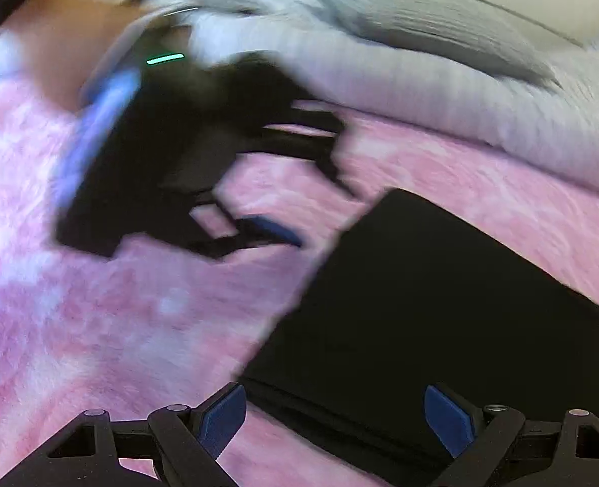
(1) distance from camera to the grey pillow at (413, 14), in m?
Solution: approximately 0.501 meters
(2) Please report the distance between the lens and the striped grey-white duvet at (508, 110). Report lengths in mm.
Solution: approximately 481 millimeters
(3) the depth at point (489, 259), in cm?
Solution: approximately 29.6 centimeters
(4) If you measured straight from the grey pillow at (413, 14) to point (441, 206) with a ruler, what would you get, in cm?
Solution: approximately 35.8 centimeters
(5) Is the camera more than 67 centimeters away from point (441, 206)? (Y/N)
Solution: N
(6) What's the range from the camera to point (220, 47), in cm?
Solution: approximately 54.9 centimeters
